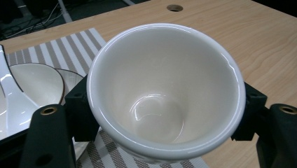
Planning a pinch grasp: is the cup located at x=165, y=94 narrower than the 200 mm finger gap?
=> Yes
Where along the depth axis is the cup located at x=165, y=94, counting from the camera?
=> About 12.5 cm from the camera.
